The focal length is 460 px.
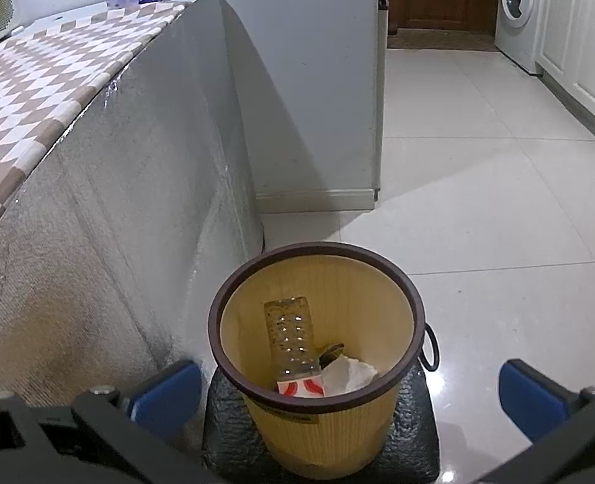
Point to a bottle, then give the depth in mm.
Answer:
(290, 337), 602 mm

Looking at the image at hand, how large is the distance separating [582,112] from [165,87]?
79.35 inches

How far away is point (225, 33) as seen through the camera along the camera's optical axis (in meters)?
1.136

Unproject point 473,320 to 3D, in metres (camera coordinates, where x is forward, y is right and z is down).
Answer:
(1.109, 0.445, 0.202)

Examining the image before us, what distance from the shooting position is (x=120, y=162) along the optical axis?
522mm

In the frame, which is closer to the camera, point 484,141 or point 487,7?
point 484,141

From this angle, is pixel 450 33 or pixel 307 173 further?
pixel 450 33

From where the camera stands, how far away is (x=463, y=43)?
281.1 cm

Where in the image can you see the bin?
(316,365)

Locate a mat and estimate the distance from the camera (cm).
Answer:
[416, 446], 63.8 cm

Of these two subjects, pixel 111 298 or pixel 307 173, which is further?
pixel 307 173

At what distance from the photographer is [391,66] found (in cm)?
248.9

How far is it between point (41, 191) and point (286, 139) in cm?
103.5

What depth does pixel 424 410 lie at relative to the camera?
0.688 meters

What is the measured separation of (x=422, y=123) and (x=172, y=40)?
146.0 centimetres

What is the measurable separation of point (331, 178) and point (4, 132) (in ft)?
3.587

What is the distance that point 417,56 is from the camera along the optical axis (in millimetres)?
2634

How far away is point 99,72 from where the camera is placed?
492 millimetres

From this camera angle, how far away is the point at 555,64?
204.4cm

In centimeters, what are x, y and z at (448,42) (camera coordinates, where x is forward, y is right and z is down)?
(282.7, 99.9, -136.9)
